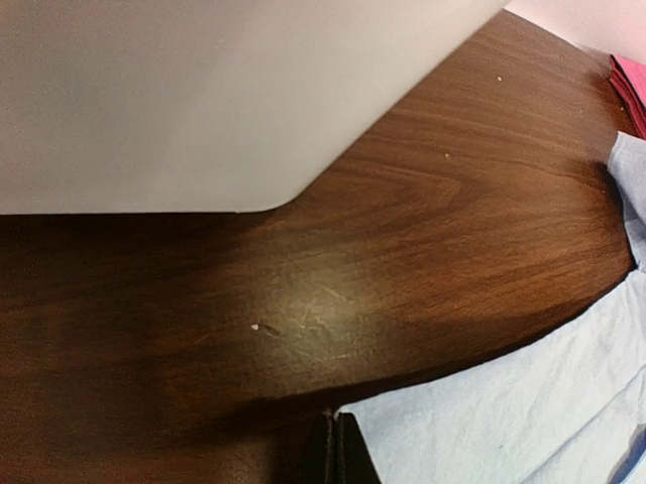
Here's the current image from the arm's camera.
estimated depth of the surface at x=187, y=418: 11.5 cm.
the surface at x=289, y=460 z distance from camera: 12.3 cm.
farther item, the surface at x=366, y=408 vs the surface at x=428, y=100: The surface at x=428, y=100.
